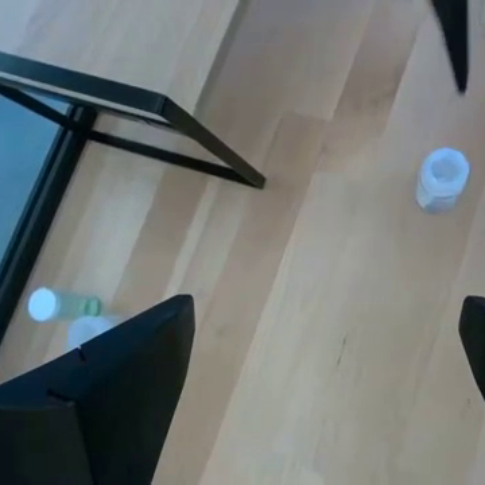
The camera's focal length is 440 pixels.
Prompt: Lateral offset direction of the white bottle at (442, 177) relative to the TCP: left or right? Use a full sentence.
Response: To line up with the white bottle at (442, 177), the gripper must shift right.

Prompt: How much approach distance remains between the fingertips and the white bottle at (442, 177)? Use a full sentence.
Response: Along the gripper's pointing direction, the white bottle at (442, 177) lies ahead of the fingertips by 21.9 centimetres.

